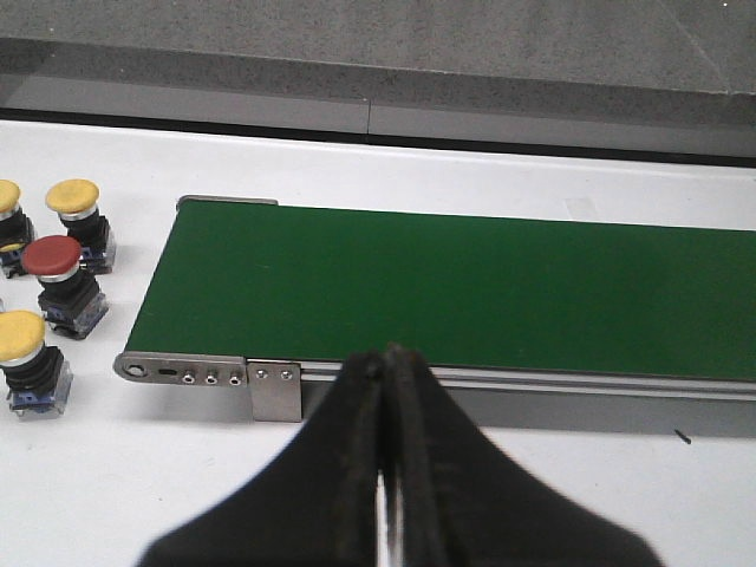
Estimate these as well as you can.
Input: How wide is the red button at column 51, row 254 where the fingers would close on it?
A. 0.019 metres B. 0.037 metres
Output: B
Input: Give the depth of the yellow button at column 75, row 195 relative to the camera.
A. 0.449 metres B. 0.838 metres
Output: A
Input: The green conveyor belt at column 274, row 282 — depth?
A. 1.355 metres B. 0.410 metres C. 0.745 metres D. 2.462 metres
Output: B
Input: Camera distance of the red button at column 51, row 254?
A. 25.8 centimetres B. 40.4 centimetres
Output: B
